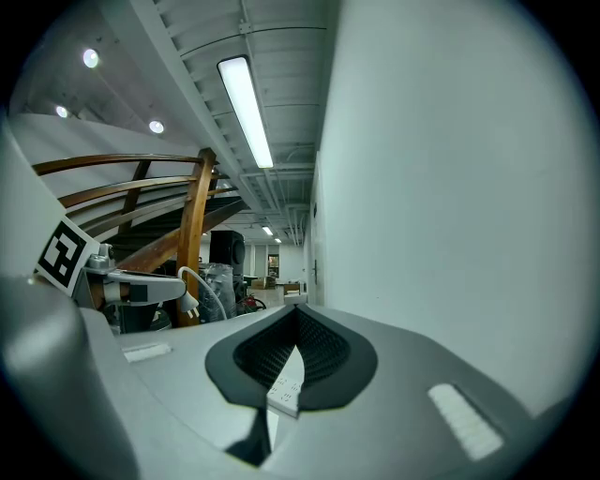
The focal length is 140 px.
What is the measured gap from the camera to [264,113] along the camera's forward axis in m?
1.139

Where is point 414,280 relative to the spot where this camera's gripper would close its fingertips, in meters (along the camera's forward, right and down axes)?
(0.100, 0.217, 0.026)

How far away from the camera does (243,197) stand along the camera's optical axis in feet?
8.165

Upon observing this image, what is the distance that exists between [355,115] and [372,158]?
0.214 metres

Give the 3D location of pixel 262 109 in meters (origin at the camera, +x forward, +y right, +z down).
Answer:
(1.081, -0.341, -1.230)

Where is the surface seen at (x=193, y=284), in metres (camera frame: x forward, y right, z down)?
(1.087, -0.940, 0.436)

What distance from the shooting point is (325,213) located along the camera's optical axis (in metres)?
1.070

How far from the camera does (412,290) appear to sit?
0.208 m

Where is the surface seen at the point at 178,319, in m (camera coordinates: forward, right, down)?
(0.960, -1.080, 0.754)

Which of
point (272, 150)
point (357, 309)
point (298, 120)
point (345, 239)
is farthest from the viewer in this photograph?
point (272, 150)

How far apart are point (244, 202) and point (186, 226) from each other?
5.398ft

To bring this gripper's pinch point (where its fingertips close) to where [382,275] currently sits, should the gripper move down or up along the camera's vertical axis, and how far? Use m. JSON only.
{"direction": "down", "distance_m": 0.044}

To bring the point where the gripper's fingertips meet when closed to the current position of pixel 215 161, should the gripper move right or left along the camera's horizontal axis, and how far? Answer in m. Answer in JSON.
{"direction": "left", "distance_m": 0.937}

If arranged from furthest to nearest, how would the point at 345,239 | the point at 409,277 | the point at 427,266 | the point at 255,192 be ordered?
the point at 255,192
the point at 345,239
the point at 409,277
the point at 427,266

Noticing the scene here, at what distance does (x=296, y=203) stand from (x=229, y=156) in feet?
4.841

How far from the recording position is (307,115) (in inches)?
46.35

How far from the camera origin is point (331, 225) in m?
0.884

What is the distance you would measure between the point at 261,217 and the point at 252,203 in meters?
0.704

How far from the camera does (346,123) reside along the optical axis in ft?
1.579

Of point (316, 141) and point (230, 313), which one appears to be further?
point (230, 313)

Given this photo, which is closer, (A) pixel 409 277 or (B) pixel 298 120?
(A) pixel 409 277

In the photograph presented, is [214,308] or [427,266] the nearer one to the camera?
[427,266]

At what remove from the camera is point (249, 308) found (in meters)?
2.071

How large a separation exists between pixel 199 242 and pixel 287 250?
3187 millimetres

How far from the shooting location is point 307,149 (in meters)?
1.651

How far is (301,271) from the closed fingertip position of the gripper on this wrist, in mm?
4239

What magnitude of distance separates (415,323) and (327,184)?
0.925 m
